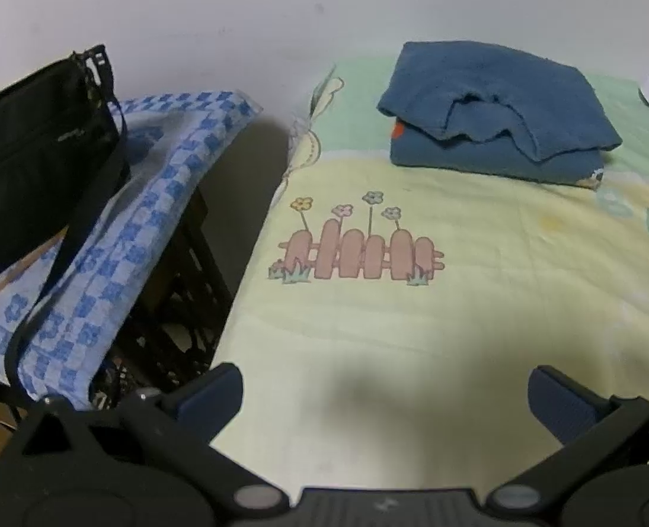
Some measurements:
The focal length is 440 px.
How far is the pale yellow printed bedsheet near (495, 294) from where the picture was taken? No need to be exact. The camera sees the pale yellow printed bedsheet near (495, 294) at a depth of 30 cm.
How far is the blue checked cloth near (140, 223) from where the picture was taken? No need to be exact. From the lens, the blue checked cloth near (140, 223) is about 41 cm away.
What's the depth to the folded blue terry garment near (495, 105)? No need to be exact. From the viewpoint of this photo, the folded blue terry garment near (495, 105) is 36 cm away.
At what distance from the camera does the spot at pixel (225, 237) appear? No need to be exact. Seen from the camera, the spot at pixel (225, 237) lies at a depth of 86 cm.
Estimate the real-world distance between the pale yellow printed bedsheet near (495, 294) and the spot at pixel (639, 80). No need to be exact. The 3D distance between the pale yellow printed bedsheet near (495, 294) and the spot at pixel (639, 80) comes to 46 cm.
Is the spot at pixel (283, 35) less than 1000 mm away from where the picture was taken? Yes.
